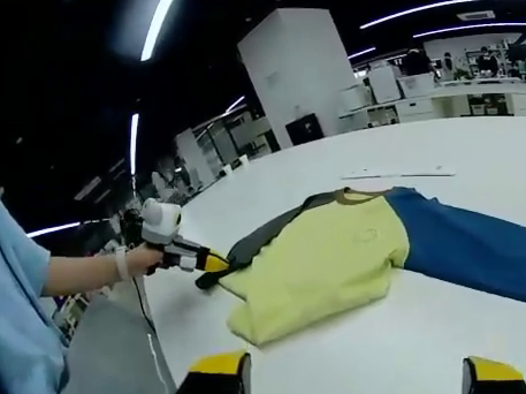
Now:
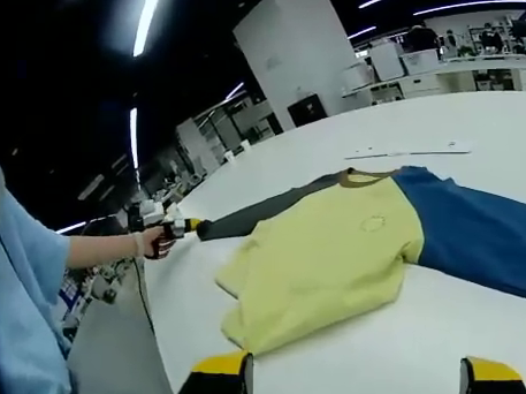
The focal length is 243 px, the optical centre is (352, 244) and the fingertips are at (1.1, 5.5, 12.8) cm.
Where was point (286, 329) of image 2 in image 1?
[286, 322]
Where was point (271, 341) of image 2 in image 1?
[272, 332]
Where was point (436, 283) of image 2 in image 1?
[420, 284]
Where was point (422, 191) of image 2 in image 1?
[410, 209]
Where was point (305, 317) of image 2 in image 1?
[304, 311]
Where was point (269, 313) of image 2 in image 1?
[271, 310]
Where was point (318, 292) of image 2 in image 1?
[316, 291]
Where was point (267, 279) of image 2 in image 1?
[272, 281]
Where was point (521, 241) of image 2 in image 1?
[497, 249]
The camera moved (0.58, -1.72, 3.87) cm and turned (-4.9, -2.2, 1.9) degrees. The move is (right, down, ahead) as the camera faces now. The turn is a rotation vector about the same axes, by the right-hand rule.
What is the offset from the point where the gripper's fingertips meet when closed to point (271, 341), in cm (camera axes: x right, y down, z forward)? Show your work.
Same point in image 1: (272, 332)
Lens distortion: too large to triangulate
Estimated depth ≈ 21.6 cm
Right of the camera ≈ -8.0 cm
Down from the camera ≈ 9.6 cm
Offset = (right, down, depth) − fingertips = (-8.0, 9.6, 21.6) − (1.1, 5.5, 12.8) = (-9.1, 4.1, 8.8) cm
Between the fingers? no
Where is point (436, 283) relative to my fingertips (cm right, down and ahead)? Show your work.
Same point in image 1: (420, 284)
Lens distortion: small
With the camera's turn undone = (420, 284) rotated by (4.9, 2.2, -1.9) degrees = (430, 261)
Parallax in y = 261 − 283 = -22 px
Pixels from centre = 261 − 244 = 17 px
Depth = (focal length × move down − pixels from centre × move ahead) ÷ parallax = (243 × (-1.72) − 17 × 3.87) ÷ (-22) = (-417.96 − 65.79) ÷ (-22) = -483.75 ÷ (-22) = 22.0 cm
Right of the camera ≈ 8.0 cm
Down from the camera ≈ 3.8 cm
Offset = (right, down, depth) − fingertips = (8.0, 3.8, 22.0) − (1.1, 5.5, 12.8) = (6.9, -1.7, 9.2) cm
Between the fingers? no
